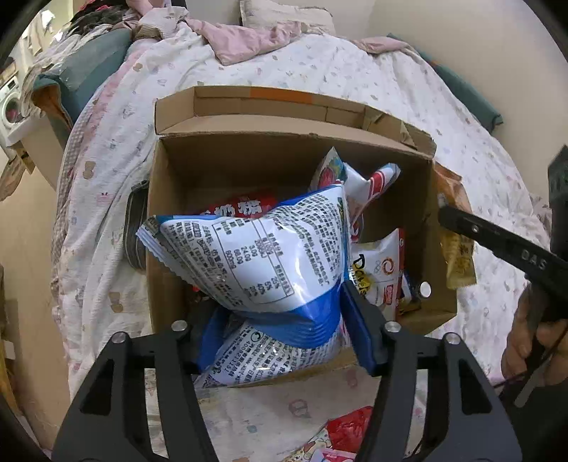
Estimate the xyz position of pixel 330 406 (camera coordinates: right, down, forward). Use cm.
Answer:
(5.0, 19.7, 17.8)

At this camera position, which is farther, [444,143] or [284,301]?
[444,143]

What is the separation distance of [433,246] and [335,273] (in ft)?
0.622

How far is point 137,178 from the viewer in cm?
26.6

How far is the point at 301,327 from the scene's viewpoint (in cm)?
8.3

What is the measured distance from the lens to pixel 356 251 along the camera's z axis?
0.201 meters

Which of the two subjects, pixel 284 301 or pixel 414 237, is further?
pixel 414 237

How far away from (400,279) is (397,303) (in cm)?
2.7

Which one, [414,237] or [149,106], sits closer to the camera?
[414,237]

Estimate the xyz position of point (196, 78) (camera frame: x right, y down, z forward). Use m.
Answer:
(-0.205, -0.346, 0.387)

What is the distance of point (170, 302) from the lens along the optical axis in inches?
5.87

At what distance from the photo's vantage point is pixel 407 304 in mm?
214

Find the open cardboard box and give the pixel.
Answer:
(161, 192)

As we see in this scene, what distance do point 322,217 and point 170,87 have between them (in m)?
0.441

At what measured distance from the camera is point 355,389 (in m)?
0.192

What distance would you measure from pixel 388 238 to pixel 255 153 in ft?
0.487

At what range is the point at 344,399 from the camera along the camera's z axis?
0.185 metres

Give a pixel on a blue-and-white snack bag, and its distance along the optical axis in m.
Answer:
(255, 256), 0.078 m

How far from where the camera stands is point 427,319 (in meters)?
0.181
